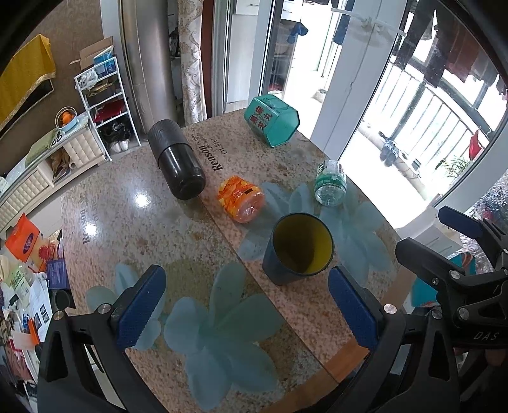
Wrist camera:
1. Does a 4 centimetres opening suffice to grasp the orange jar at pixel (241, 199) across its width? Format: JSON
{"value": false}
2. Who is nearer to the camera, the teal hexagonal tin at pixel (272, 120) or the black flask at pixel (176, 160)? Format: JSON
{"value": "black flask"}
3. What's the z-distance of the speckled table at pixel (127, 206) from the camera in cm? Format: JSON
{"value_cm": 33}
